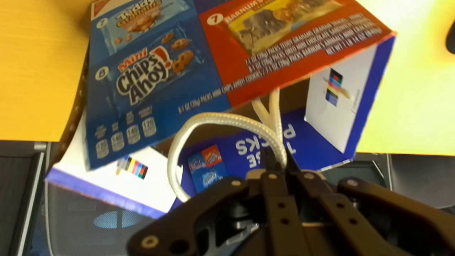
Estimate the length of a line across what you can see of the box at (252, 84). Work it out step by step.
Physical size ≈ 25.6 cm
Endpoints: (88, 83), (378, 85)
Size in the image = sqrt((378 - 88)^2 + (85 - 83)^2) = 290 px
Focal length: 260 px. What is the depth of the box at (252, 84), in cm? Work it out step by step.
Distance from the camera = focal length * physical size / size in the image = 260 * 25.6 / 290 = 23.0 cm
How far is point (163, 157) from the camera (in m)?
0.314
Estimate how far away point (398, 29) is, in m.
0.508
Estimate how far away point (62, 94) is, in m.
0.422
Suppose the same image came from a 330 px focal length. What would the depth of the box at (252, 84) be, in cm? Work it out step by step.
Distance from the camera = focal length * physical size / size in the image = 330 * 25.6 / 290 = 29.1 cm
